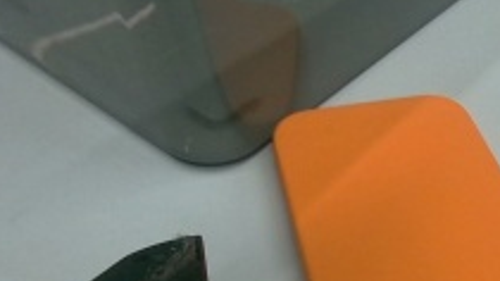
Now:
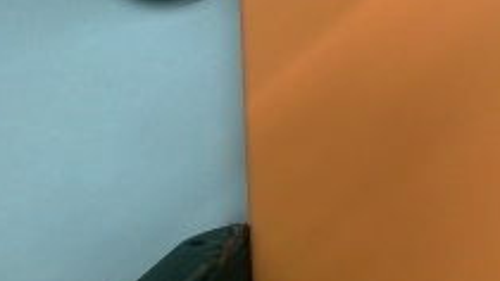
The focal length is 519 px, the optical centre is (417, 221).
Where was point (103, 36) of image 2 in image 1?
[169, 191]
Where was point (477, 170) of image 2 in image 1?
[448, 249]
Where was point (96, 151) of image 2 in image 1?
hidden
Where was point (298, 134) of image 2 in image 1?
[333, 237]
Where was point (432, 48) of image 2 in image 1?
[406, 184]
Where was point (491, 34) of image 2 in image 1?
[439, 174]
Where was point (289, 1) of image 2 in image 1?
[311, 161]
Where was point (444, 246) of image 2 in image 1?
out of view
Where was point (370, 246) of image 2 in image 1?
out of view
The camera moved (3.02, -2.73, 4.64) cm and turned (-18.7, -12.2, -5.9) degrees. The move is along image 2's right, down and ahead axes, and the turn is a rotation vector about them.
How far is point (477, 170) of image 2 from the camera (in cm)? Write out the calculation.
Same point in image 1: (448, 249)
Lens distortion: small
With the camera's turn undone = (448, 249) rotated by (18.7, 12.2, 5.9) degrees = (572, 83)
Shift in x = 572 − 477 = 95 px
Pixels from centre = 572 − 417 = 155 px
Depth = (focal length × move right − pixels from centre × move ahead) ÷ shift = (519 × 3.02 − 155 × 4.64) ÷ 95 = (1567.38 − 719.2) ÷ 95 = 848.18 ÷ 95 = 8.9 cm
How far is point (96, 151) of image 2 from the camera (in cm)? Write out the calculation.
Same point in image 1: hidden, so can't triangulate
Depth ≈ 11.6 cm
